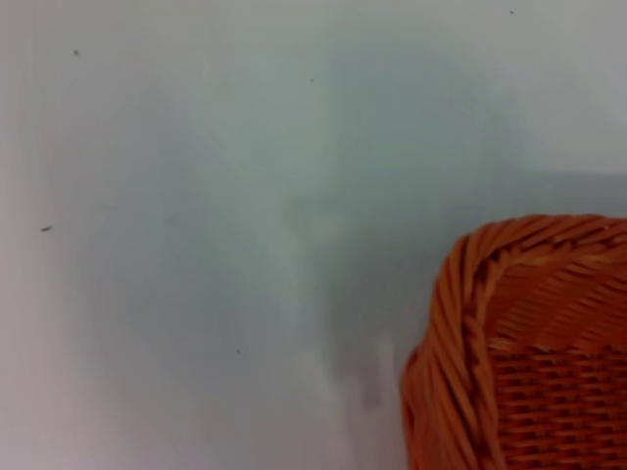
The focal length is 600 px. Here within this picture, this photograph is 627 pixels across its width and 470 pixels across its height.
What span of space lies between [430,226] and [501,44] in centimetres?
12.1

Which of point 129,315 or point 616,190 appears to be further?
point 616,190

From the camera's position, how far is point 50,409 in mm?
216

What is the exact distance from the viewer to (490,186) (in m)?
0.301

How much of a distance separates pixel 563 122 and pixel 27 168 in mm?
268

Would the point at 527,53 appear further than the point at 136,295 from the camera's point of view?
Yes

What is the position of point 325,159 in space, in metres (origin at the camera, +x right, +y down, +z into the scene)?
(0.009, -0.037, 0.277)

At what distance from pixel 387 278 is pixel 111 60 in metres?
0.154

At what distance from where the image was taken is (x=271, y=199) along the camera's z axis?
0.263m

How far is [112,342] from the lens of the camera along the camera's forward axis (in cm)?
22.8

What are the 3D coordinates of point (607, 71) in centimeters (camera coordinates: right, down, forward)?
(17.5, -9.6, 35.0)

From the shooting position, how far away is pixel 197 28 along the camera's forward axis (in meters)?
0.275

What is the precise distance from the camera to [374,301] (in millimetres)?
265

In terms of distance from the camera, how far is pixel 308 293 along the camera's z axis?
256 mm

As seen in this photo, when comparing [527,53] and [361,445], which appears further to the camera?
[527,53]

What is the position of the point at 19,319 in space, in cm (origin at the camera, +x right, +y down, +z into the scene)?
(-10.5, 3.0, 22.1)

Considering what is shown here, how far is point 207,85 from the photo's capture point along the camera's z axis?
0.269m

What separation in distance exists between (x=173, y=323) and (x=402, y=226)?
0.371ft

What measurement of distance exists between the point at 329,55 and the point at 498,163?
10.1 cm

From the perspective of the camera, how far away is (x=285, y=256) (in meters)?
0.258

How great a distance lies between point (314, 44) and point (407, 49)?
51 millimetres
